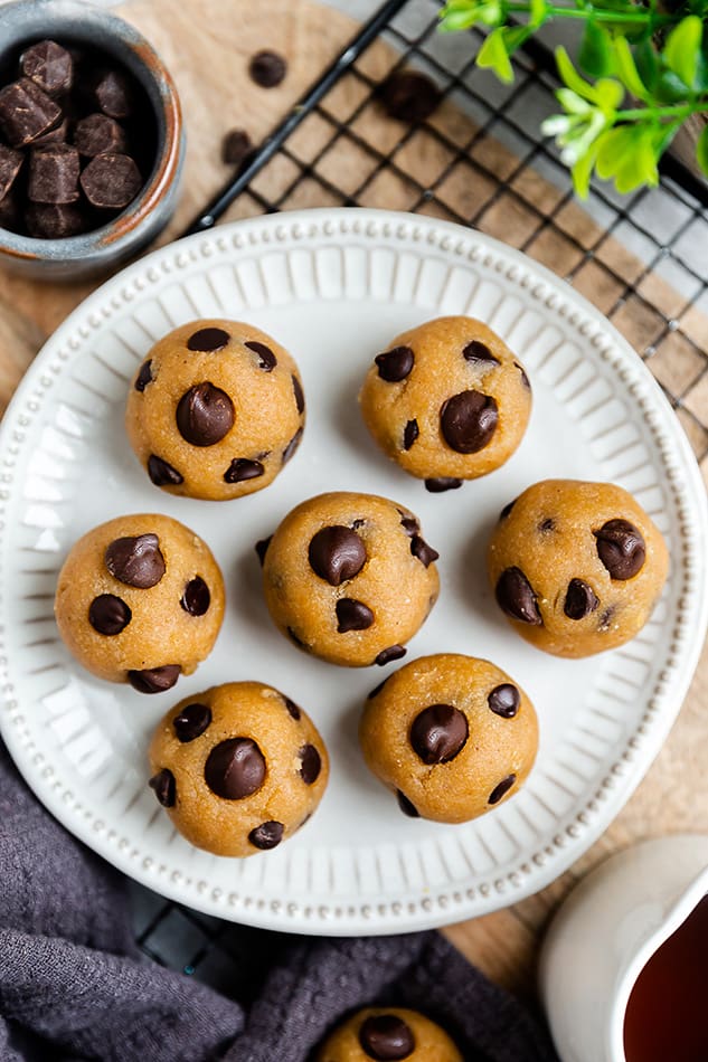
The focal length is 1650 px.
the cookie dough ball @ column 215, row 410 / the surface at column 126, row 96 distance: 7.6 cm
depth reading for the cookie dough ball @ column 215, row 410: 33.9 cm
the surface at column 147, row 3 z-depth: 37.3 cm
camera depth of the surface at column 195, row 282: 37.0 cm
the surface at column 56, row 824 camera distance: 37.0 cm
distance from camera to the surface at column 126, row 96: 36.1 cm
